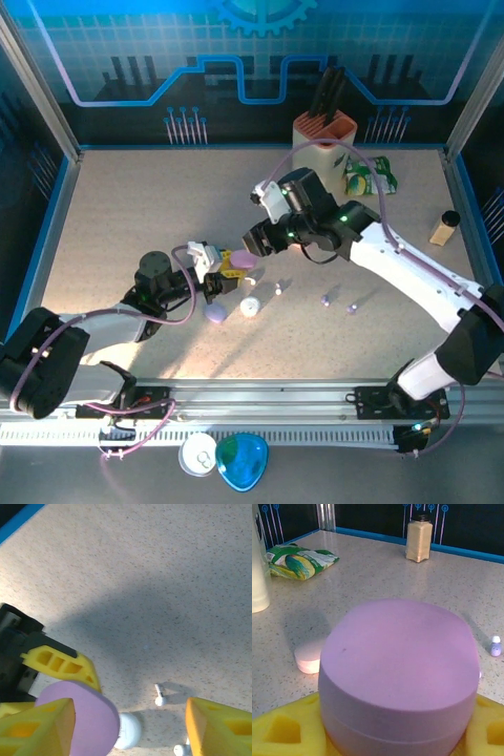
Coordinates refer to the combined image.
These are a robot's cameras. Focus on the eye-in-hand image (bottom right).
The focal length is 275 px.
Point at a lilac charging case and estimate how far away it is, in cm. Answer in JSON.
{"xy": [399, 678], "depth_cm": 5.7}
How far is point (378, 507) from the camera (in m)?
0.773
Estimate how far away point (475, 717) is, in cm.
6.7
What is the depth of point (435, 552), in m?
0.677
